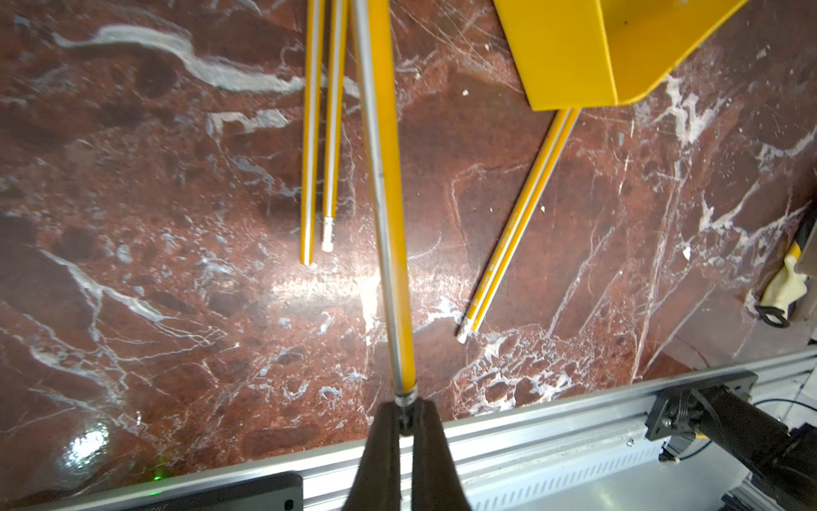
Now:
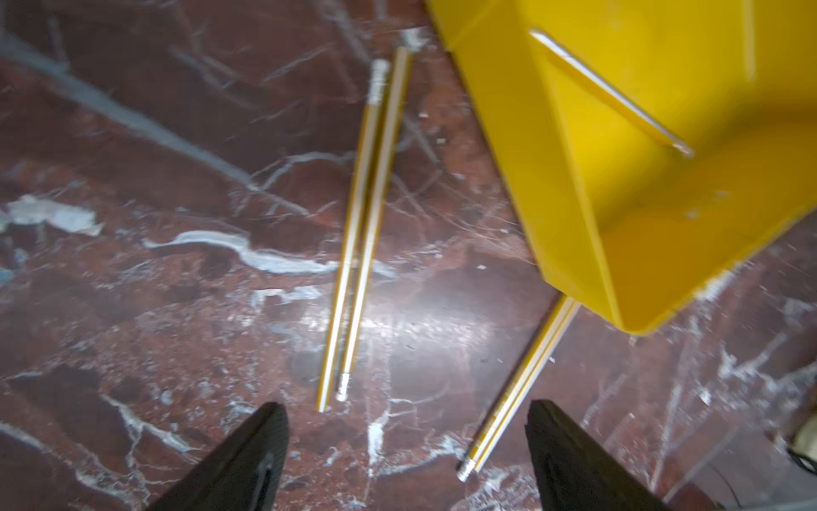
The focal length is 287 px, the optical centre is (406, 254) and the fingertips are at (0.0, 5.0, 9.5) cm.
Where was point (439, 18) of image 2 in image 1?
out of view
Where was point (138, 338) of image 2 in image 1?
[73, 175]
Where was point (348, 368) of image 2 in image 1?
[331, 217]
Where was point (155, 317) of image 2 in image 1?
[90, 146]
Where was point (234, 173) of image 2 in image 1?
out of view
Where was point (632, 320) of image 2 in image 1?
[626, 88]
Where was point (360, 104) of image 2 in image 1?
out of view
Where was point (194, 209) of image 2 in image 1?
out of view
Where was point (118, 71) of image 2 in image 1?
out of view
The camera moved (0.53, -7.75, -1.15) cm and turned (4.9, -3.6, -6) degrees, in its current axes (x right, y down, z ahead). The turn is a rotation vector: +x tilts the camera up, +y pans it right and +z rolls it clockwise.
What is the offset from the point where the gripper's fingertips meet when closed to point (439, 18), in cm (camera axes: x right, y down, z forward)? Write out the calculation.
Match in image 1: out of view, so can't triangulate
Estimated depth ≈ 13.4 cm
Right of the camera ≈ 1.5 cm
Down from the camera ≈ -10.3 cm
Offset = (right, down, depth) − fingertips = (1.5, -10.3, 13.4) − (0.0, 5.0, 9.5) = (1.5, -15.3, 3.9) cm
Between the fingers? no
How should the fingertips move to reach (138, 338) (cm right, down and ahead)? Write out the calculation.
Match in image 1: (73, 175)
Lens distortion: small
Without the rotation = (73, 175) rotated by (-4.9, 3.6, 6) degrees = (127, 175)
Parallax in y = 175 − 338 = -163 px
Pixels from centre = 175 − 254 = -79 px
Depth = (focal length × move down − pixels from centre × move ahead) / parallax = (287 × (-7.75) − (-79) × (-1.15)) / (-163) = (-2224.25 − 90.85) / (-163) = -2315.1 / (-163) = 14.2 cm
Right of the camera ≈ -13.4 cm
Down from the camera ≈ 3.9 cm
Offset = (right, down, depth) − fingertips = (-13.4, 3.9, 14.2) − (0.0, 5.0, 9.5) = (-13.4, -1.1, 4.7) cm
Between the fingers? no
